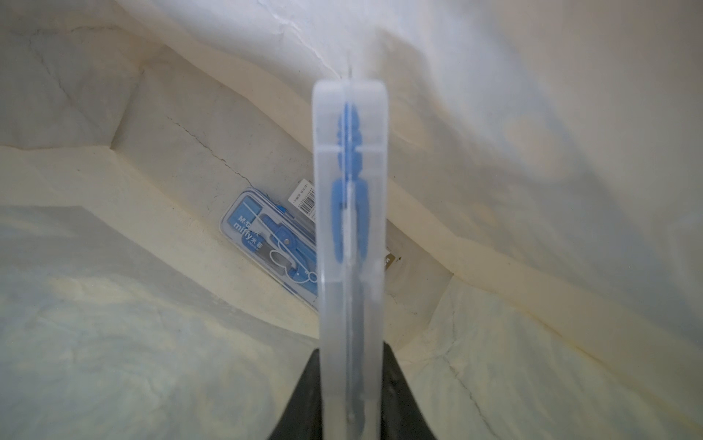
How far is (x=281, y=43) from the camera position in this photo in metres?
0.132

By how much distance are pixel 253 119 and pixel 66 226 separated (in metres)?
0.144

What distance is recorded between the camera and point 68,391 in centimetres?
7.8

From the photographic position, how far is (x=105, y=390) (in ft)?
0.274

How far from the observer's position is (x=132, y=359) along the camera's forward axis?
9.5 cm

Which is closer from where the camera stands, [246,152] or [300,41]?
[300,41]

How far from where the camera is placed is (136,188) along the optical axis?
8.31 inches

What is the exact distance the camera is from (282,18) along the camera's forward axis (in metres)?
0.116

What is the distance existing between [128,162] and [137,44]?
0.092 metres

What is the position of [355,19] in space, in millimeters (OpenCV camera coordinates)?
(2, -65, 86)

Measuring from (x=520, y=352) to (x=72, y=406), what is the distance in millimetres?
198

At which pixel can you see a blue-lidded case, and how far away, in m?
(266, 236), 0.227 m

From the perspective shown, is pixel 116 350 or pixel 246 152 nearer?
pixel 116 350

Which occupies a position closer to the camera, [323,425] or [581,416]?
[323,425]

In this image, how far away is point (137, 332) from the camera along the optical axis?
0.104 metres

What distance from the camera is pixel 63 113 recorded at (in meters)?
0.185

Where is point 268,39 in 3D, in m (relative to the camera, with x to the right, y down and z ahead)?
(-0.044, -0.090, 0.133)

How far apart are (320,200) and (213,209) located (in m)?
0.204

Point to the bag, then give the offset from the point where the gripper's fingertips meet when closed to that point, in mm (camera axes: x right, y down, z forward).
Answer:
(114, 343), offset (-93, -5, 0)
